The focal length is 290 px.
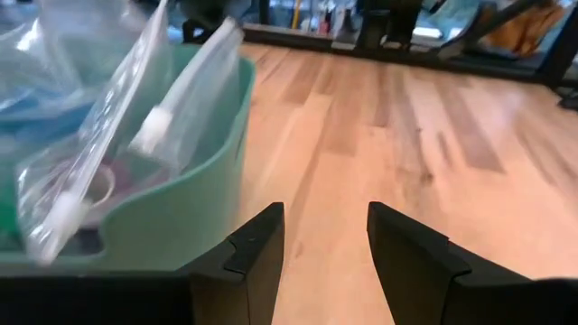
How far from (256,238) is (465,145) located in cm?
34.5

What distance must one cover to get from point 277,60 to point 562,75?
0.559 m

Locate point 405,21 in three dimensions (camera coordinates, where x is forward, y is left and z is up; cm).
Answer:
(61.6, -24.2, 30.6)

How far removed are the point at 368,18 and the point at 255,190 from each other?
0.515m

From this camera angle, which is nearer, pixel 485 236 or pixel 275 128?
pixel 485 236

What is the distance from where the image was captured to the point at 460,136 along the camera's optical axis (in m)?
0.357

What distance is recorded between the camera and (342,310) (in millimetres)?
195

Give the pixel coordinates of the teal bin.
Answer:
(181,212)

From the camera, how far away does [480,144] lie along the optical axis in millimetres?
346

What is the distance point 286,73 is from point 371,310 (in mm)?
390

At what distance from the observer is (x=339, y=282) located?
0.210 m

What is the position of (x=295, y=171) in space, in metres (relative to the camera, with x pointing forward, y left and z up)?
(0.293, -0.004, -0.007)

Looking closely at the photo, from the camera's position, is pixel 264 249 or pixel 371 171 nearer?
pixel 264 249

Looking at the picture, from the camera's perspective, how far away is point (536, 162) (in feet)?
1.063

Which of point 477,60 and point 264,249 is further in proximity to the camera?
point 477,60

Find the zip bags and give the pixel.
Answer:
(126, 126)

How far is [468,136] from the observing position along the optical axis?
359 mm

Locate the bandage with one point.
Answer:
(16, 102)

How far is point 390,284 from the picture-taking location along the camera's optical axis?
0.083 meters

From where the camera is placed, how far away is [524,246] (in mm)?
239
